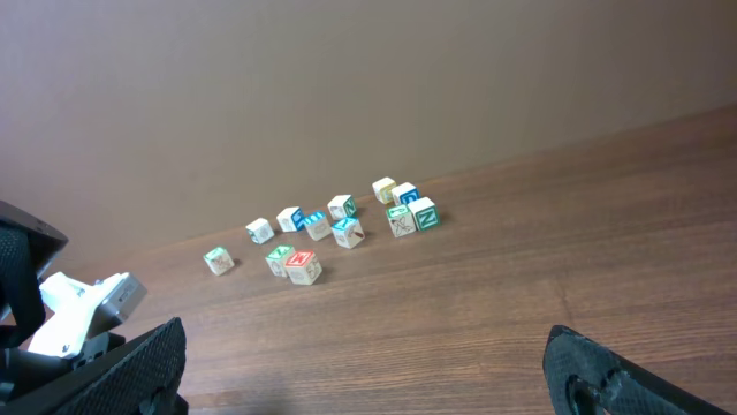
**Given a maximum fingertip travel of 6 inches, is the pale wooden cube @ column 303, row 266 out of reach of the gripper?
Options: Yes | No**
Yes

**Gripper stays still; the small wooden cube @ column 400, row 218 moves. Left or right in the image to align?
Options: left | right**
left

